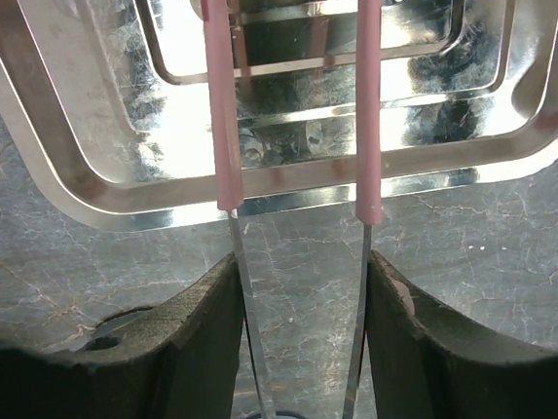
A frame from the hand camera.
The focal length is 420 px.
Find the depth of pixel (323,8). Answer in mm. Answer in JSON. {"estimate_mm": 170}
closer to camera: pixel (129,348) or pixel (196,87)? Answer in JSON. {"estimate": "pixel (129,348)"}
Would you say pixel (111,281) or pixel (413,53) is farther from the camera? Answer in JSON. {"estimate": "pixel (111,281)"}
